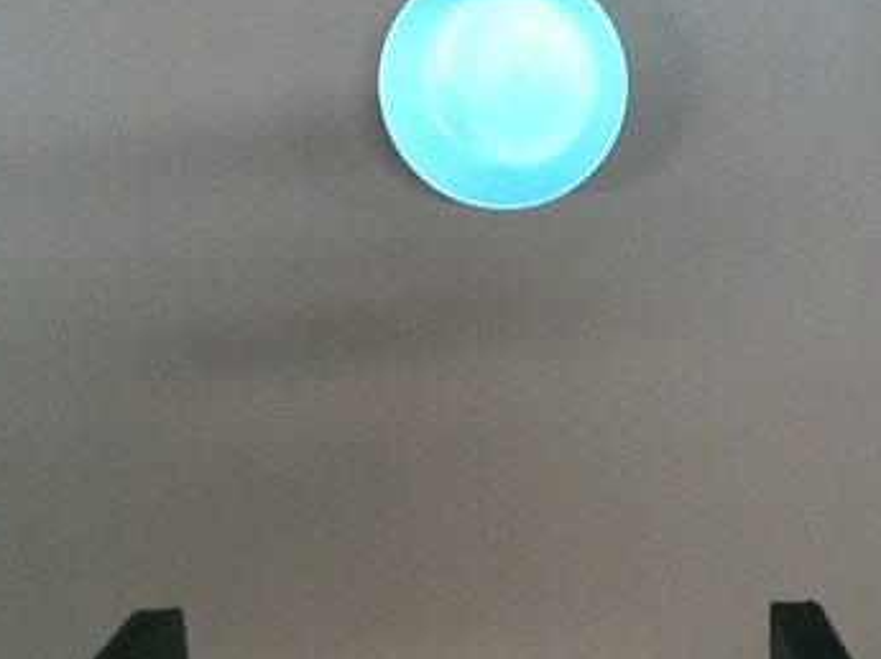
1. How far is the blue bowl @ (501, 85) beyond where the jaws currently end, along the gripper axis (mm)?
about 367 millimeters
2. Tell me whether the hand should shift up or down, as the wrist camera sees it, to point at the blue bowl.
up
